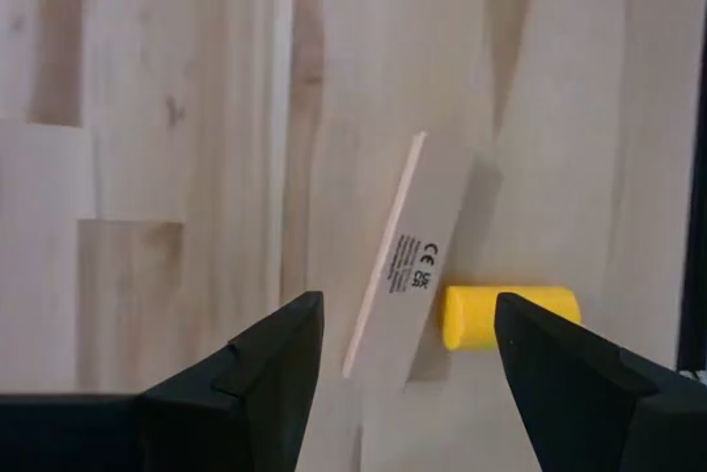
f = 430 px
Please estimate how far the yellow block lies ahead of the gripper tips along its pointing axis. Answer in a sentence.
I'd say 3.2 in.

lateral delta fingertips to the yellow block
Tell me briefly.
1.3 in to the right, approximately.

